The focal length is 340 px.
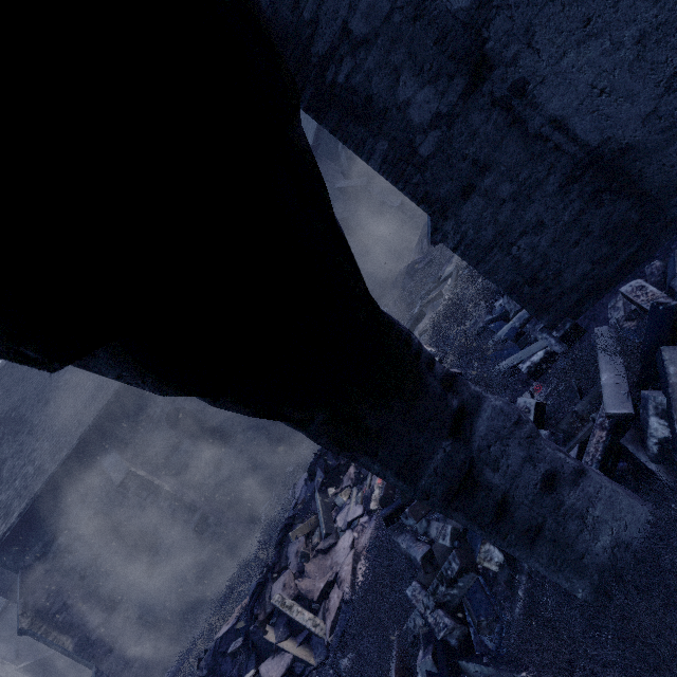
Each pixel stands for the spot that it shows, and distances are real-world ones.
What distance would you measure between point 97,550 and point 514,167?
16356mm

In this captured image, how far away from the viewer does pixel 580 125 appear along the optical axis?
11.6 feet

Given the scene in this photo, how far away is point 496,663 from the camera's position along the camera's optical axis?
2504mm

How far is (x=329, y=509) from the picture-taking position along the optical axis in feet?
23.7

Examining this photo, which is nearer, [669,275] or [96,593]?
[669,275]

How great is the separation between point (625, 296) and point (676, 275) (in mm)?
430

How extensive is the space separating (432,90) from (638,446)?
3984mm

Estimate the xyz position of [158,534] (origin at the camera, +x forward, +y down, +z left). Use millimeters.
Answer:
(12492, 7242, 6656)

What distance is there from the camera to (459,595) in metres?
3.18

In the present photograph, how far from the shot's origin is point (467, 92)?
3688mm

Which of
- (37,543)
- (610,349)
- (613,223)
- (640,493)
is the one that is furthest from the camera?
(37,543)

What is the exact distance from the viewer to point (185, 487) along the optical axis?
505 inches

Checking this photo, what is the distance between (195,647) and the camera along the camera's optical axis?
10.2 metres

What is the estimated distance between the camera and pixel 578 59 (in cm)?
311

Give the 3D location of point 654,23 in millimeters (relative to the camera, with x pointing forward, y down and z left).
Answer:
(2682, -2493, -2501)

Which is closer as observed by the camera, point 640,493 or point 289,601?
point 640,493

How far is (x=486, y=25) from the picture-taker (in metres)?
3.26

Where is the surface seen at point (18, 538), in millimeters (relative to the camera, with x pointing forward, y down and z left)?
(11547, 6838, 10915)

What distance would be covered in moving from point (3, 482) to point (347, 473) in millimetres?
13466

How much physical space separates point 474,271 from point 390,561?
247 inches

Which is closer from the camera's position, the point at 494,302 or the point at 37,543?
the point at 494,302

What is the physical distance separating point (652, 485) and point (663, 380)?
0.79 m

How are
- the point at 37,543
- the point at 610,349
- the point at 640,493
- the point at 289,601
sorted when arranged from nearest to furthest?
the point at 640,493 < the point at 610,349 < the point at 289,601 < the point at 37,543
